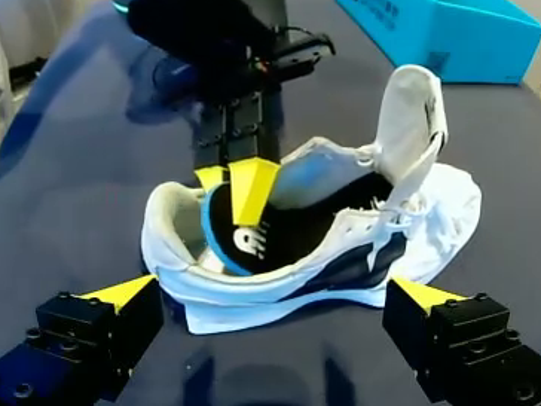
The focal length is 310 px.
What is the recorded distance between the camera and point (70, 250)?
263 millimetres

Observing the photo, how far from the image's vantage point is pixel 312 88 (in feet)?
1.322

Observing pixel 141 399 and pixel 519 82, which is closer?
pixel 141 399

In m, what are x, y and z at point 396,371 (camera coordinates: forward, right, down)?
(0.212, 0.099, 0.138)

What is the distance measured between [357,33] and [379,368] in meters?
0.544

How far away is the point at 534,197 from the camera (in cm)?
30.4

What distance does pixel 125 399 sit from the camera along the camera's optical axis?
0.195 m

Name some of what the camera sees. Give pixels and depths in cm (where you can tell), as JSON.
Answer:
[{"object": "blue insole", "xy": [216, 237], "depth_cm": 16.7}, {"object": "shoe", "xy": [375, 234]}]

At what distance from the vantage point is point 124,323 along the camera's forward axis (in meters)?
0.086

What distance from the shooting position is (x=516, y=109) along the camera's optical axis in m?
0.406

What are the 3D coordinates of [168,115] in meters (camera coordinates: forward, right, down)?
(0.369, -0.129, -0.108)

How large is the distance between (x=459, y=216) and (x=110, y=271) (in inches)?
12.42

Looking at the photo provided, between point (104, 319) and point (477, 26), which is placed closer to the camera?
point (104, 319)

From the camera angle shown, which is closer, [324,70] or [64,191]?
[64,191]

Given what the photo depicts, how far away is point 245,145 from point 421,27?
356 mm

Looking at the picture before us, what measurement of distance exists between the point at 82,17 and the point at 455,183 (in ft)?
2.850

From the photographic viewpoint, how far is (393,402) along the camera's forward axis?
0.648ft

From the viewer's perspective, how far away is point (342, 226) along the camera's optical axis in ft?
0.543
